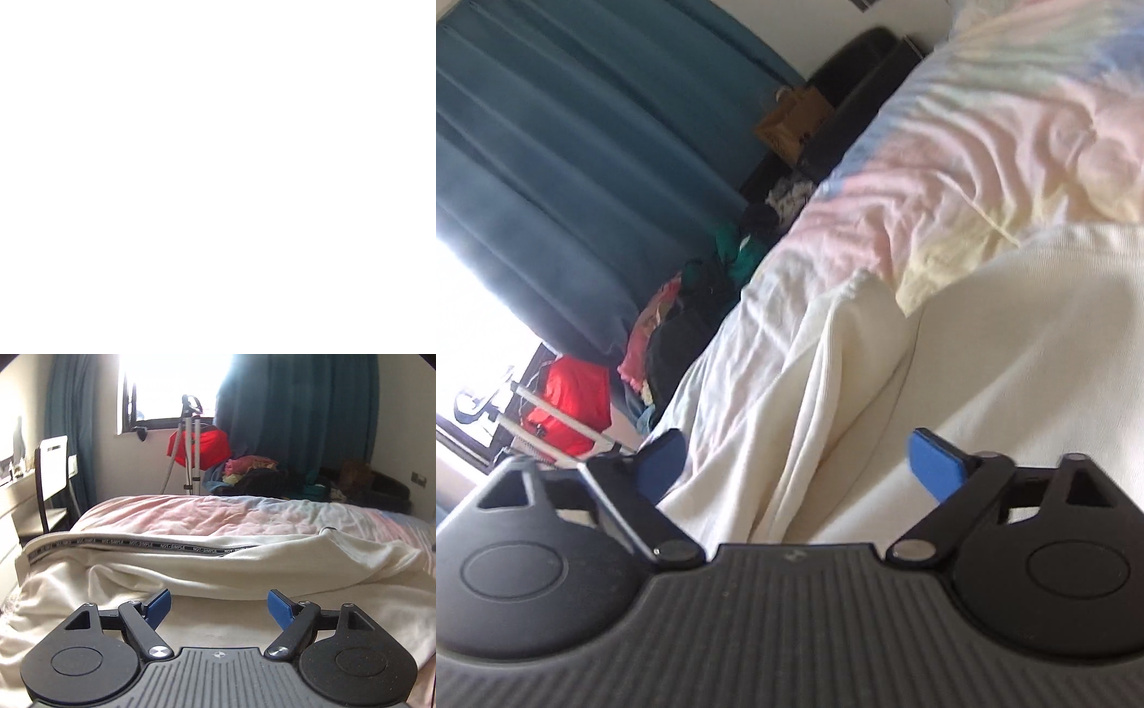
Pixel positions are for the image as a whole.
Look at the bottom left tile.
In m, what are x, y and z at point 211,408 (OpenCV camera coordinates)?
(-0.084, -1.115, 1.405)

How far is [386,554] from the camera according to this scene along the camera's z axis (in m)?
0.334

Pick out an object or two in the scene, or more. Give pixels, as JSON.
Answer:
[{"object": "black lettered band", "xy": [141, 544]}]

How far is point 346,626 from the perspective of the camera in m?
0.069

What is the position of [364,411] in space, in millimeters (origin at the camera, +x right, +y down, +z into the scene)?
(1421, -1319, 1300)

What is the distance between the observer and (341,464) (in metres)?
1.595

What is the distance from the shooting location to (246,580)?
0.284 meters

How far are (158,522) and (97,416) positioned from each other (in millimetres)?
1598

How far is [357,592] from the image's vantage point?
11.81 inches

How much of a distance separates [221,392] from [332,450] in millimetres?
1101

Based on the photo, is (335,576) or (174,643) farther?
(335,576)

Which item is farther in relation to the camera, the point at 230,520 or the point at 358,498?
the point at 358,498

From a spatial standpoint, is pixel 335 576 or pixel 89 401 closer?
pixel 335 576

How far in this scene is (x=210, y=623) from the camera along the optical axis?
10.04 inches

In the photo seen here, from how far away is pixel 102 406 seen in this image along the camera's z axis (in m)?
1.217

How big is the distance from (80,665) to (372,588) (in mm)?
436

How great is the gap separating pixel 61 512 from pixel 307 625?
1600 mm

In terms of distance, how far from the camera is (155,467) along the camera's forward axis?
1.539m
